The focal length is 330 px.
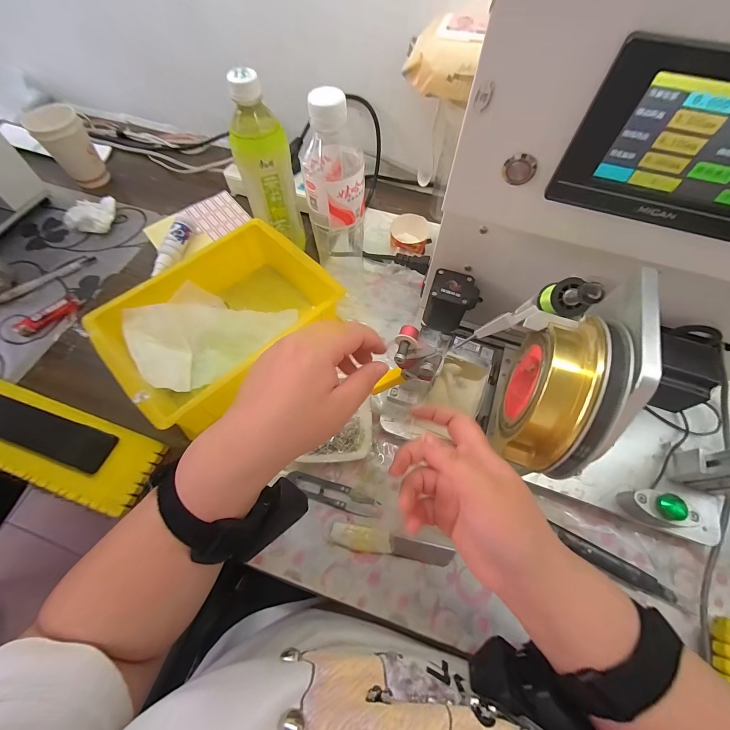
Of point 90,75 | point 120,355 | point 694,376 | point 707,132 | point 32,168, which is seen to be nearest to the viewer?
point 707,132

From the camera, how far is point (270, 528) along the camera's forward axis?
0.267 metres

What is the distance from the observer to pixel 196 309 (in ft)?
1.353

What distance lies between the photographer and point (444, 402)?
1.226ft

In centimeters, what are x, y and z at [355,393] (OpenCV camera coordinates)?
(-0.7, 2.0, 22.7)

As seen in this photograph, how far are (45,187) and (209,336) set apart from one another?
16.88 inches

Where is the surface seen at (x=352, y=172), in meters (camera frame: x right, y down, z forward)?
(-0.012, -0.181, 0.311)

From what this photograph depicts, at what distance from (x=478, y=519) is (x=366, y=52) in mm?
670

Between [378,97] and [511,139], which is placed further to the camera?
[378,97]

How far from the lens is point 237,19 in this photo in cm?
45.8

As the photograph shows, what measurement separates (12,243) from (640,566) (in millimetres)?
908

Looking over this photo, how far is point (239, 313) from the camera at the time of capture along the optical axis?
0.435m

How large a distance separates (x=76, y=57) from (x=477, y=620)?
116.3 cm

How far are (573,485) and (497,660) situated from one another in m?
0.195

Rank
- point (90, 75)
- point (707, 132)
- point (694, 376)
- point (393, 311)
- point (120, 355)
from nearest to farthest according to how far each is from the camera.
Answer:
point (707, 132) → point (694, 376) → point (120, 355) → point (393, 311) → point (90, 75)

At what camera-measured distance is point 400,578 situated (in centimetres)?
32.2

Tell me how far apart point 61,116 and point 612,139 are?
0.726 meters

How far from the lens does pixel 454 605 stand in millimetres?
312

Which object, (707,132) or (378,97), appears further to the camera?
(378,97)

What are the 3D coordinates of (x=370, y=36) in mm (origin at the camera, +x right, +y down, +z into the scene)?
(9, -507, 509)

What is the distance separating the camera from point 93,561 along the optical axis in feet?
0.803

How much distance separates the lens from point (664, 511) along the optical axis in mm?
304

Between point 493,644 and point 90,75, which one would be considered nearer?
point 493,644
